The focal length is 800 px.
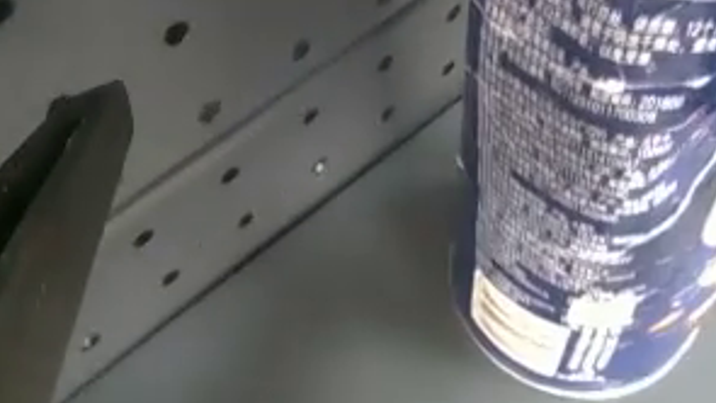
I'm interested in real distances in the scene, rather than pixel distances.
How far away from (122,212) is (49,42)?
0.051 meters

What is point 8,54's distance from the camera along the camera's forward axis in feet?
0.423

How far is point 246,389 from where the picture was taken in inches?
8.20

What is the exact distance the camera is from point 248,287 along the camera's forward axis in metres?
0.222

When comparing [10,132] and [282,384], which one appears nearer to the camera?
[10,132]

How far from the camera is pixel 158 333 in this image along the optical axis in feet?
0.712

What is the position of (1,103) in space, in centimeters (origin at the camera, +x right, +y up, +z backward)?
(-6.0, 1.7, -13.5)

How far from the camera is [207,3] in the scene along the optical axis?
0.497 feet

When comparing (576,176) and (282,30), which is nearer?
(576,176)

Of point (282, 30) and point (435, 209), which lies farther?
point (435, 209)

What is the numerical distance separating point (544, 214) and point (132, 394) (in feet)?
0.408

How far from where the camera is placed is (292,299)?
0.219 m

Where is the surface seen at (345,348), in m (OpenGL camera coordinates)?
(-0.003, -0.039, -0.212)

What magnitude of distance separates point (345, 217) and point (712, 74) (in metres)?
0.135

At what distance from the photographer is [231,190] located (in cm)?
20.0

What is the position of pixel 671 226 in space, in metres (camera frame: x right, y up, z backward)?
(0.053, -0.004, -0.133)

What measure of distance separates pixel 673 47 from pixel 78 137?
3.23 inches

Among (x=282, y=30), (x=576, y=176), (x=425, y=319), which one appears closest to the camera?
(x=576, y=176)

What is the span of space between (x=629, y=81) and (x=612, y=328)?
62 millimetres

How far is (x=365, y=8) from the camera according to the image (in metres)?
0.186

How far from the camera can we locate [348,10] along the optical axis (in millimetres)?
182

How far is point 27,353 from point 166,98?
0.078 m

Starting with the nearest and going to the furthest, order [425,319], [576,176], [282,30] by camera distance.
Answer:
[576,176], [282,30], [425,319]
